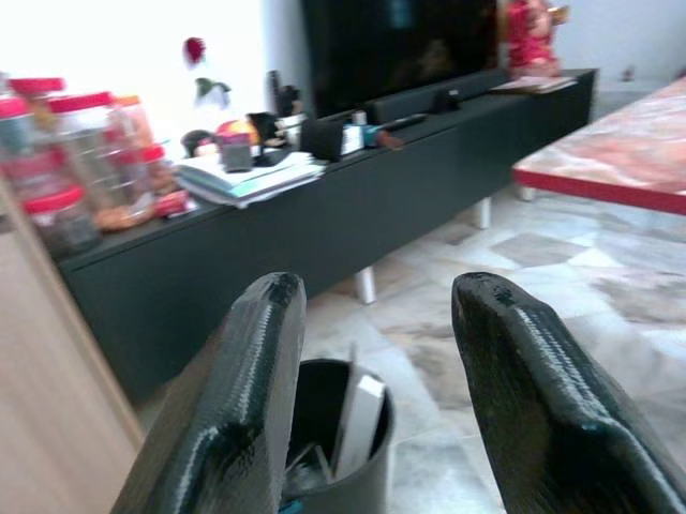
pixel of the bin: x=343, y=451
closer one (the spot at x=461, y=311, the spot at x=357, y=384): spot at x=461, y=311
